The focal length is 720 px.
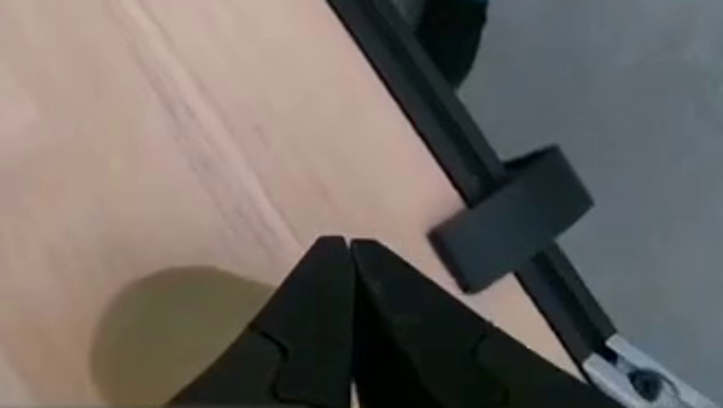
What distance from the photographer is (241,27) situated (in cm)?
23.5

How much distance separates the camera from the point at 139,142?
0.219m

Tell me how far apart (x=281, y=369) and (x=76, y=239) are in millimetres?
162

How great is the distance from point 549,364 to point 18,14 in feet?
0.667

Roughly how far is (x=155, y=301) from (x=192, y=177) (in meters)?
0.040

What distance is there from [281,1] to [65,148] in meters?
0.088

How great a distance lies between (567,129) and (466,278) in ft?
3.418

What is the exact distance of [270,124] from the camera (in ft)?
0.766

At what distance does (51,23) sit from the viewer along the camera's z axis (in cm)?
21.5

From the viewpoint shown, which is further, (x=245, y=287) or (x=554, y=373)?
(x=245, y=287)

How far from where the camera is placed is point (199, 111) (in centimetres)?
22.7

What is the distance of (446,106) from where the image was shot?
25.4 cm

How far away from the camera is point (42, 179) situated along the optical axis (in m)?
0.208

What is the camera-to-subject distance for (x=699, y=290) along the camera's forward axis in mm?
1273

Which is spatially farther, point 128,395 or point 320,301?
point 128,395

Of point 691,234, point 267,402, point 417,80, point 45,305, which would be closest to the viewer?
point 267,402

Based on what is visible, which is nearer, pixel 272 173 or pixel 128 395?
pixel 128 395

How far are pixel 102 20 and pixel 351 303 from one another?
0.174 metres

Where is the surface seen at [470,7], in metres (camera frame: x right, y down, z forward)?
(0.175, -0.320, 1.165)

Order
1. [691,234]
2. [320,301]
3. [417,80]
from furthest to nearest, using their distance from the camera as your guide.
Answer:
[691,234]
[417,80]
[320,301]

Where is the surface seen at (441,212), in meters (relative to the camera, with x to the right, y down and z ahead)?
(0.027, 0.003, 0.249)

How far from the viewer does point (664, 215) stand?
1268mm

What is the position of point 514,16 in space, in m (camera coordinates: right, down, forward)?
(0.256, -0.317, 1.216)
